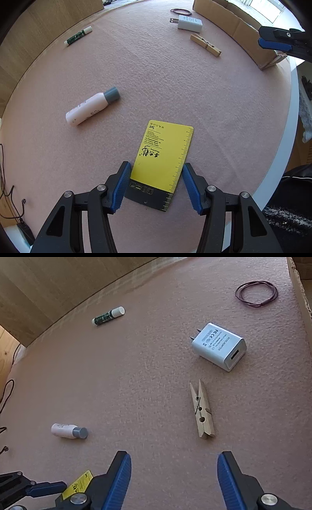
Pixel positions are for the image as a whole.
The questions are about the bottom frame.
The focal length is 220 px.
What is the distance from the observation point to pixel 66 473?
285mm

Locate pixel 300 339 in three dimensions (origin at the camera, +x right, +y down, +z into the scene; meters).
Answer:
(0.146, -0.048, 0.189)

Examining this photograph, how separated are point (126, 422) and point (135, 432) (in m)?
0.02

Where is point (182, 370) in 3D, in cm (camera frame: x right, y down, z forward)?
(3.0, -1.4, 25.2)

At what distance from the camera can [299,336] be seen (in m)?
0.19

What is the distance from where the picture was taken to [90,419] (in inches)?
11.93

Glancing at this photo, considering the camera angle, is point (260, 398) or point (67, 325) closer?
point (260, 398)

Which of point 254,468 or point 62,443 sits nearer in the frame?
point 254,468

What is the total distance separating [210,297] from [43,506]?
1.346ft

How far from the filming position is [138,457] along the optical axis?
0.764 feet

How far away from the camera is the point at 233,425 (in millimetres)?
192

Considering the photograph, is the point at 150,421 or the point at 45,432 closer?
the point at 150,421

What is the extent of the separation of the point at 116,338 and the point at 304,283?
29.0 cm

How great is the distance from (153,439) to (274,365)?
0.15 metres

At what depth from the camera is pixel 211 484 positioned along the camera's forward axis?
17.7 cm

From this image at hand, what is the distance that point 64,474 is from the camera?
287 mm

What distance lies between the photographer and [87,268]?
17.90 inches
